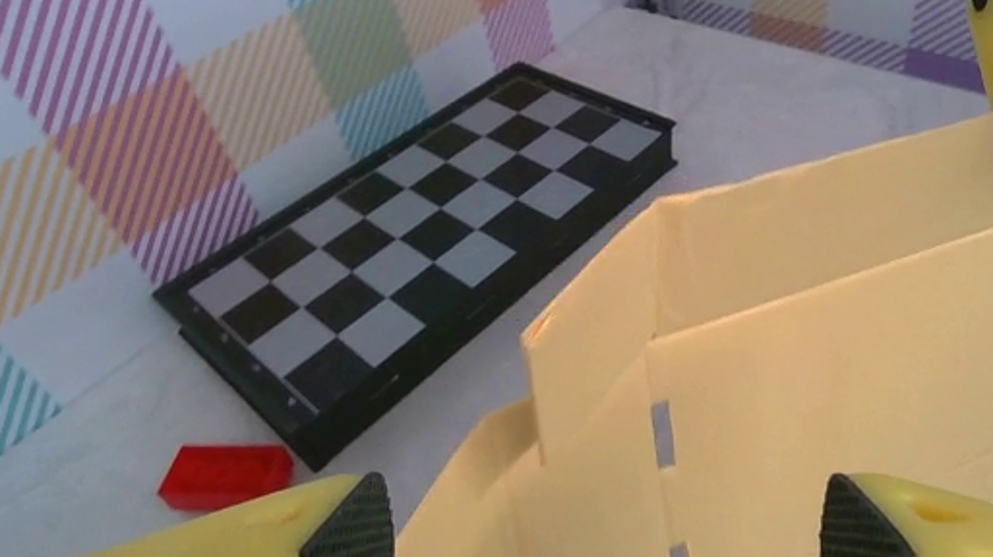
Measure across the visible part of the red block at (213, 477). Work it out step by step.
Real size ~ 6.9 cm
Endpoints: (165, 477), (291, 477)
Size in the image = 291 - 165 = 126 px
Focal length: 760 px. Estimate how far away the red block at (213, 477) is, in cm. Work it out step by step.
Depth = focal length * real size / size in the image = 760 * 6.9 / 126 = 41.6 cm
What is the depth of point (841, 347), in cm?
19.0
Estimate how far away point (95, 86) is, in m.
0.453
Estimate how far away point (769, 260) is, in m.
0.172
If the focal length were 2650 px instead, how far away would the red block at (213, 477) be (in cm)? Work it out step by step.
Depth = focal length * real size / size in the image = 2650 * 6.9 / 126 = 145.1 cm
